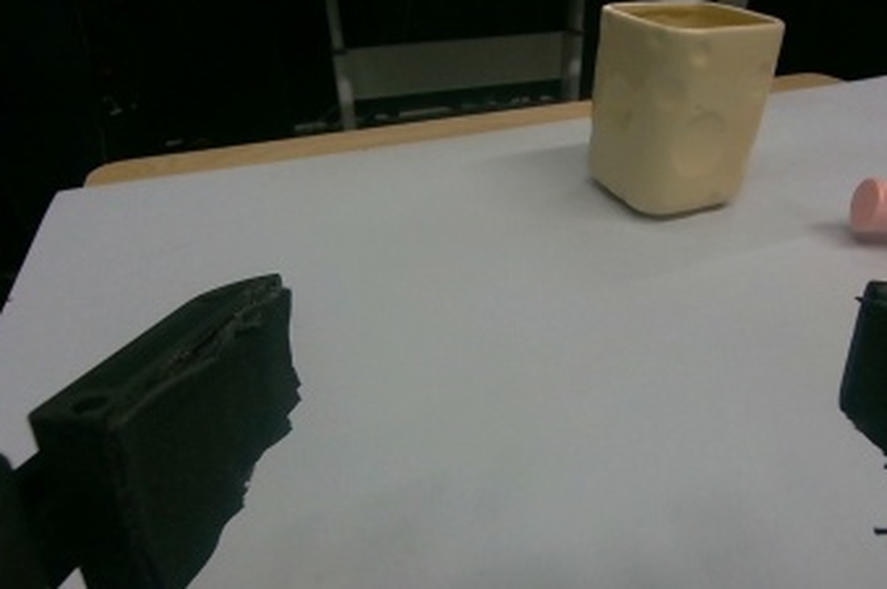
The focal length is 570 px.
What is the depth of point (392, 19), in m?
1.647
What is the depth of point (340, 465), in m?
0.200
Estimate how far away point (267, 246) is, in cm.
31.5
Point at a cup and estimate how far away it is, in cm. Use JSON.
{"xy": [687, 50], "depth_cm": 28.9}
